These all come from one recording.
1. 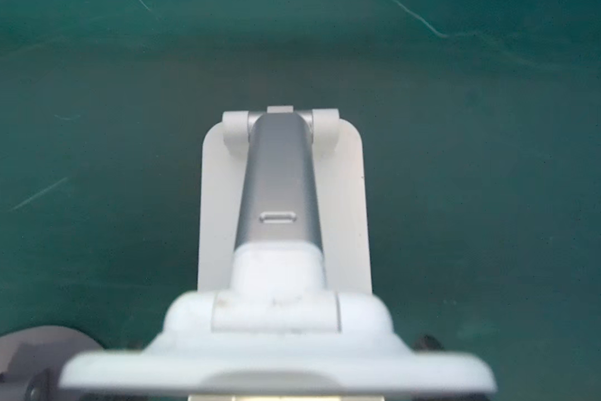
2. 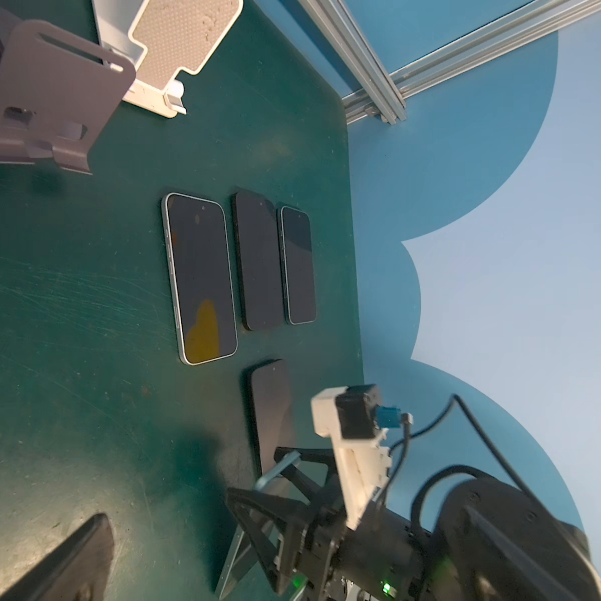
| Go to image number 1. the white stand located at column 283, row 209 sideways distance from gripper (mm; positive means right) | 4 |
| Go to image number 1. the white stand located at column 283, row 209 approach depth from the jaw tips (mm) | 16 |
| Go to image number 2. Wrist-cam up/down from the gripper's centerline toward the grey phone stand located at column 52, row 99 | up |
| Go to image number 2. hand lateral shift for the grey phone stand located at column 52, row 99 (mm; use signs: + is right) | -118 |
